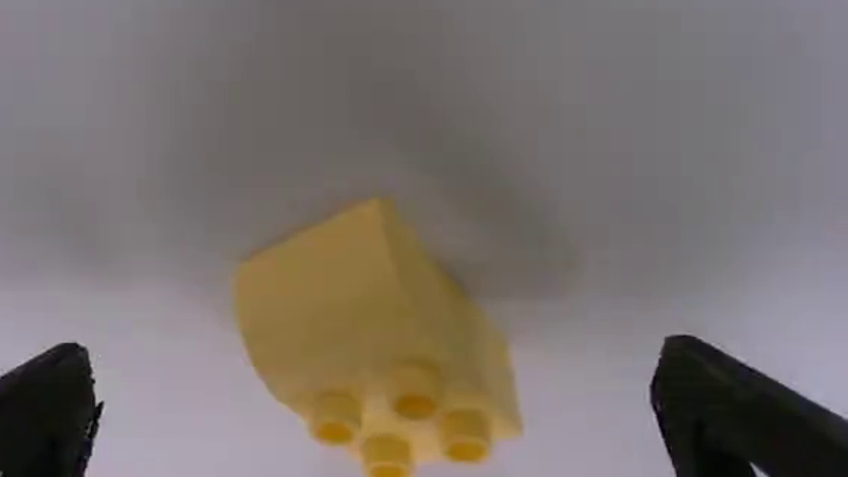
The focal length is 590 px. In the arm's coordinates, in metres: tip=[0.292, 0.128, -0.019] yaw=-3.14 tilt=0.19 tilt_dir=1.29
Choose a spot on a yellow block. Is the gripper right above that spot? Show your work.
Yellow block: at (362, 337)
Spot straight below the gripper: (377, 373)
Gap right in the image ≈ -0.002 m
Gap up in the image ≈ 0.008 m
Image right, in the arm's axes = (cos(yaw), sin(yaw)) = (cos(-3.14), sin(-3.14)) = (-1.000, -0.002)
Image up, in the arm's axes = (-sin(yaw), cos(yaw)) = (0.002, -1.000)
Move = gap right · image right + gap up · image up = -0.002 · (-1.000, -0.002) + 0.008 · (0.002, -1.000) = (0.002, -0.008) m
Target = tip + move = (0.292, 0.128) + (0.002, -0.008) = (0.294, 0.120) m
Distance to move = √(0.002² + (-0.008)²) = 0.008 m
Lined up (within 0.02 m)? 0.008 < 0.02, so yes
